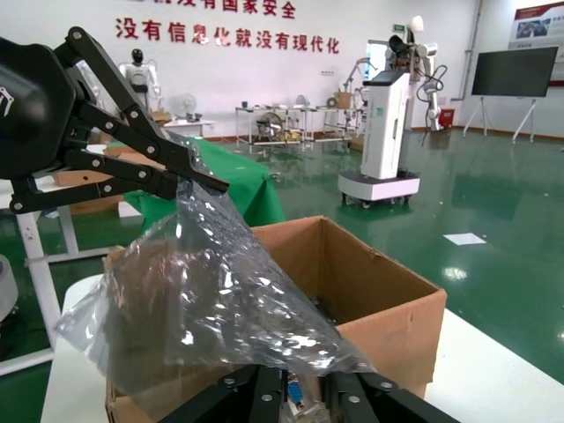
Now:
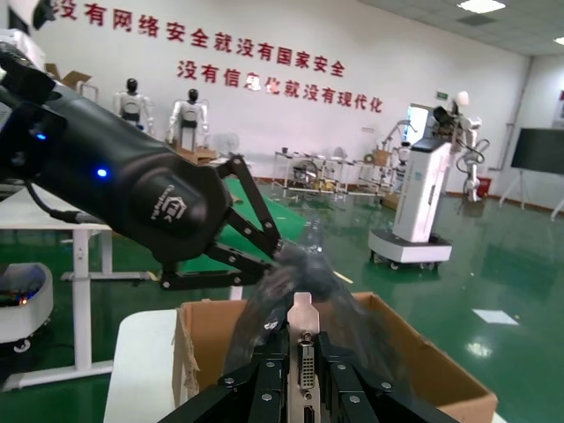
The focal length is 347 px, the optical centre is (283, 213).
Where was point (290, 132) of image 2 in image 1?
[249, 86]
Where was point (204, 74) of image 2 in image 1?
[145, 31]
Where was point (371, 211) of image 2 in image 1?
[340, 156]
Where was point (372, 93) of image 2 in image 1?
[327, 34]
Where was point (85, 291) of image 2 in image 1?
[43, 271]
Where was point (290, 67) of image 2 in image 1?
[238, 13]
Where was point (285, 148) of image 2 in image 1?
[244, 102]
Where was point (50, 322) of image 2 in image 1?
[19, 310]
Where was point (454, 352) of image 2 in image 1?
[428, 277]
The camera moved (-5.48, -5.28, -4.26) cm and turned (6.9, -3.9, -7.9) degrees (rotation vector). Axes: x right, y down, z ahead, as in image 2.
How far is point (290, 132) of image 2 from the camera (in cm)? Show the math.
Same point in image 1: (249, 86)
Lens distortion: small
With the camera's turn undone = (249, 86) rotated by (-6.9, 3.9, 7.9) degrees = (288, 130)
Disparity in x = 288 - 290 = -2 px, too small to triangulate
Depth ~ 638.0 cm
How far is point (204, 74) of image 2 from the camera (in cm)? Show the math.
Same point in image 1: (145, 31)
Lens distortion: small
With the camera's turn undone = (145, 31) rotated by (-6.9, 3.9, 7.9) degrees = (200, 70)
Disparity in x = 200 - 204 = -4 px, too small to triangulate
Depth ~ 585.4 cm
